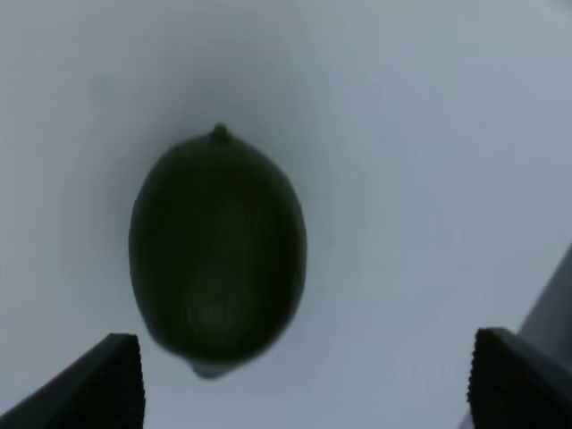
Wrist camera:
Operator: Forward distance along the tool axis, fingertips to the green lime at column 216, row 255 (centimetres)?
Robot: 3.5 cm
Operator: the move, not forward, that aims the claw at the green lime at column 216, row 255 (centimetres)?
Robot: Left by 2.4 cm / up by 0.6 cm
